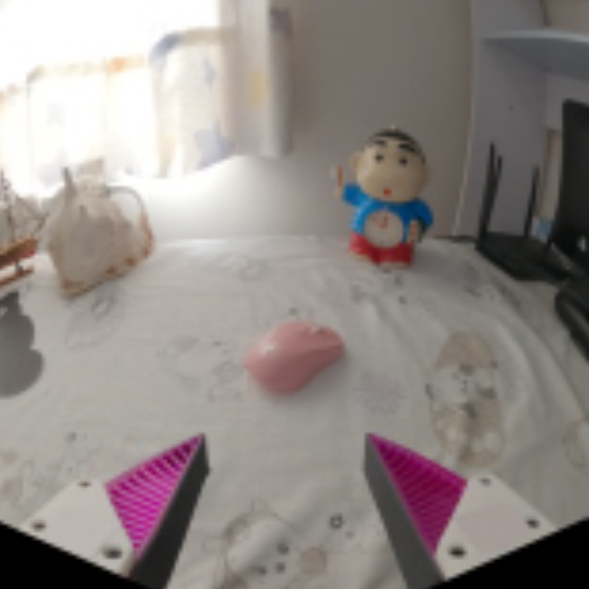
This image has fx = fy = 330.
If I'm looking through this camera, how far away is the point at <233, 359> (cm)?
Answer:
36.1 centimeters.
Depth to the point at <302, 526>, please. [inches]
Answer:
8.1 inches.
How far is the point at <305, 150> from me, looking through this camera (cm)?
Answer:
78.7 centimeters.
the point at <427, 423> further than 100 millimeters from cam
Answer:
Yes.
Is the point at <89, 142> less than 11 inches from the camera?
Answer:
No.
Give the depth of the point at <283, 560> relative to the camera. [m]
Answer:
0.180 meters.
